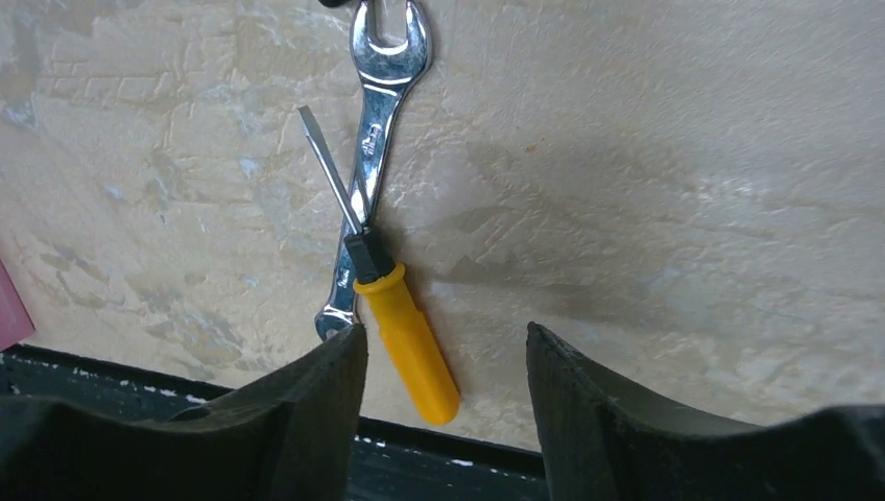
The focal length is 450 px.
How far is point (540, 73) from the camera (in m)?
0.13
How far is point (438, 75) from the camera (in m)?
0.13
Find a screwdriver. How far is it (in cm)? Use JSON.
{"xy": [407, 336], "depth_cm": 16.7}
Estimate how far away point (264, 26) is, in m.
0.14
